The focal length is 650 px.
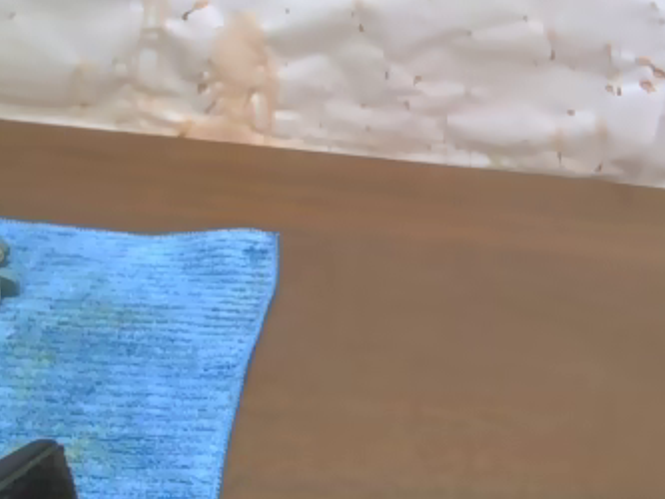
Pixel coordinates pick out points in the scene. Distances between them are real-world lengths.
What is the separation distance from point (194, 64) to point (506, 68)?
281mm

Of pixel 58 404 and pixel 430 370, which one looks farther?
pixel 430 370

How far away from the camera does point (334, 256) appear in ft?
1.506

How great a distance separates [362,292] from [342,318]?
1.24 inches

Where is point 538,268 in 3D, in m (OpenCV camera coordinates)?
(0.151, 0.014, 0.465)

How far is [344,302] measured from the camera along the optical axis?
16.34 inches

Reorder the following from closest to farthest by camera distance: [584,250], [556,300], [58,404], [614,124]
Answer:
1. [58,404]
2. [556,300]
3. [584,250]
4. [614,124]

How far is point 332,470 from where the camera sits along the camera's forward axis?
30.3 cm

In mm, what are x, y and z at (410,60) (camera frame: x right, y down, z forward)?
(71, -169, 575)

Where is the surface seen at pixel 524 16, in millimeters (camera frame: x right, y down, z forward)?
(167, -202, 549)

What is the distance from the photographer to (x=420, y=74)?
0.580 m

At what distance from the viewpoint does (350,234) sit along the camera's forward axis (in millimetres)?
489

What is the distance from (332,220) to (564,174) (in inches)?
9.93

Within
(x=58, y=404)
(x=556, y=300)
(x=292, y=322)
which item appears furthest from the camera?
(x=556, y=300)

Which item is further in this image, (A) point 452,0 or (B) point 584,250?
(A) point 452,0

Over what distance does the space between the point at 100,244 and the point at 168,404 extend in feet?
0.527

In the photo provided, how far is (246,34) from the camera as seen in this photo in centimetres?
57.6

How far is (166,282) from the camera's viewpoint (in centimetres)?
41.3

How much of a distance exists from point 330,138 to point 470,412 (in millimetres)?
343

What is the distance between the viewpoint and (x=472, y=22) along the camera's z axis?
556mm

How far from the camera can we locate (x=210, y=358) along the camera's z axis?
35.8 centimetres

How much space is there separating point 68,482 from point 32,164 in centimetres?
50.1

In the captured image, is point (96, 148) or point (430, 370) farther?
point (96, 148)
